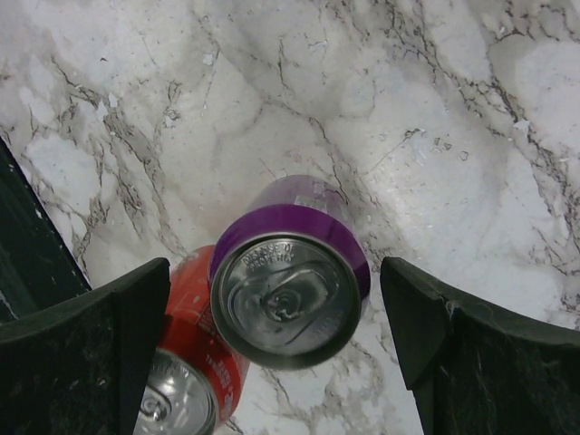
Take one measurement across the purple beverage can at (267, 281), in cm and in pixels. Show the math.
Actual span ≈ 5.8 cm
Opposite edges: (211, 302), (360, 248)
Span in pixels = √((360 − 211)² + (302 − 248)²) = 158 px
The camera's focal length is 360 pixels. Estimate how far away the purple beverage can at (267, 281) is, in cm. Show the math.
Distance = focal length × actual span ÷ span in pixels = 360 × 5.8 ÷ 158 = 13.2 cm
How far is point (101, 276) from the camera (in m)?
0.26
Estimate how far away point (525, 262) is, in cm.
23.3
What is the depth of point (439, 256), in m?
0.24
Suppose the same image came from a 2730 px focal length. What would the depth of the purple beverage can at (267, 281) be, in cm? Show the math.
Distance = focal length × actual span ÷ span in pixels = 2730 × 5.8 ÷ 158 = 100.2 cm
